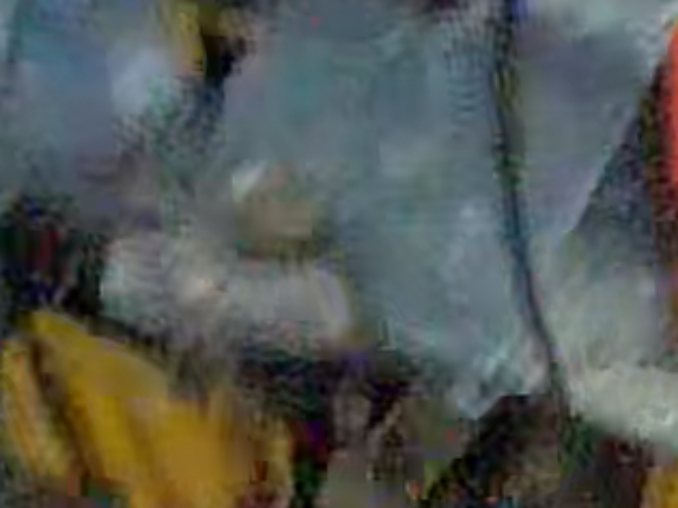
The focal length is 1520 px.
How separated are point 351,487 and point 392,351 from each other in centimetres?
5.2

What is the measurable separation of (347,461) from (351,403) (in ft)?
0.070

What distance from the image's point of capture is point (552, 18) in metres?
0.576

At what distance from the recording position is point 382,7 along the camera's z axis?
0.582 meters

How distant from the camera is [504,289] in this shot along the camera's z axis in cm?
56.7

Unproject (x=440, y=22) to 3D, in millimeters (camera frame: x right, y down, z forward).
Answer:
(39, -88, 581)

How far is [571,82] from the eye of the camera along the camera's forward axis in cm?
56.8

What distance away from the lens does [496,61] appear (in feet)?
1.888

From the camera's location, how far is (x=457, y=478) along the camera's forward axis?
1.855 feet

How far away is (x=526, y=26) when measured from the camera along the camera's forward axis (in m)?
0.577

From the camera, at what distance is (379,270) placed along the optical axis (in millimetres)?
567

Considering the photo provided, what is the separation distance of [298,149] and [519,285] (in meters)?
0.097

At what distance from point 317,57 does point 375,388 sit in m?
0.126

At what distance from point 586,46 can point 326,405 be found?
0.166 meters

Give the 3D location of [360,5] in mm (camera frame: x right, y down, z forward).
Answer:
(8, -95, 581)

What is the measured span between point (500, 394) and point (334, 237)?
8.6 centimetres

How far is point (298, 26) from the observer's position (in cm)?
57.6

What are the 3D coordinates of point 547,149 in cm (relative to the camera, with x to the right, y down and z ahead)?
(7.8, -3.9, 56.3)
